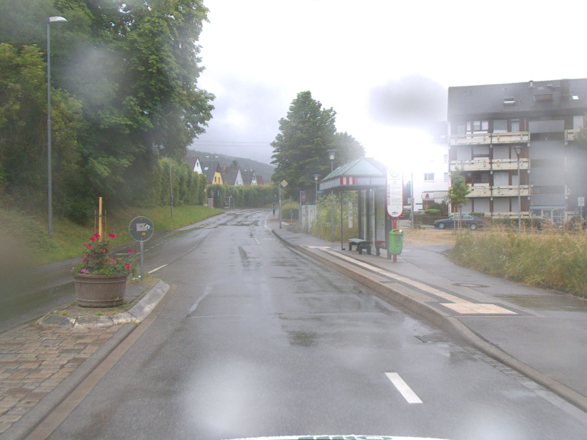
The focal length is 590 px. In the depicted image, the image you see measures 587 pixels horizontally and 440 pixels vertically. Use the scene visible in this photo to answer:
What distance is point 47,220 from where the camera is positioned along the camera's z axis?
86.6ft

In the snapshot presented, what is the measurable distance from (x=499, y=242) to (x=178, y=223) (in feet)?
131

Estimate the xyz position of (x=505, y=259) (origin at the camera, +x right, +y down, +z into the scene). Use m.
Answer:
(5.42, 0.98, 15.02)

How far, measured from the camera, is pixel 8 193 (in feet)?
80.0

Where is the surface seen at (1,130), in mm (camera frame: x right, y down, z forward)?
(-10319, -3027, 21310)

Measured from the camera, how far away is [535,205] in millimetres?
62676

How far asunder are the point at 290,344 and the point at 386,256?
13084mm

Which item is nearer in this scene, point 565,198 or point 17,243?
point 17,243

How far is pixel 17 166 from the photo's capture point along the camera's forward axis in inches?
923

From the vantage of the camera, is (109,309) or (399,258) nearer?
(109,309)

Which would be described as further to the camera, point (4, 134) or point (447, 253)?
point (4, 134)

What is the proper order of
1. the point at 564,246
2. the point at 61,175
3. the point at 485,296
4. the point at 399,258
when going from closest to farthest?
1. the point at 485,296
2. the point at 564,246
3. the point at 399,258
4. the point at 61,175

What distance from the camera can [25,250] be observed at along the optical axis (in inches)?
766

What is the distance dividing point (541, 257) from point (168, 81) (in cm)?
2359

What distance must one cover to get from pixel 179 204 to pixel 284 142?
14548mm

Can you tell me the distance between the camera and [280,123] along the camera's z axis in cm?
7193

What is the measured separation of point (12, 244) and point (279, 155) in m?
50.6

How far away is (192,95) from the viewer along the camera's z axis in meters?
35.8

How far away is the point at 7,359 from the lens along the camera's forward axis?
6.26m

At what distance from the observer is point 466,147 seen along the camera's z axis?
212ft

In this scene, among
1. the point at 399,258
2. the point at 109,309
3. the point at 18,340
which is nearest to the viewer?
the point at 18,340

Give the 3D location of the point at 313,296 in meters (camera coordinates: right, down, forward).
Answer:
(0.37, 1.38, 11.24)

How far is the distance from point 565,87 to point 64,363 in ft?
224
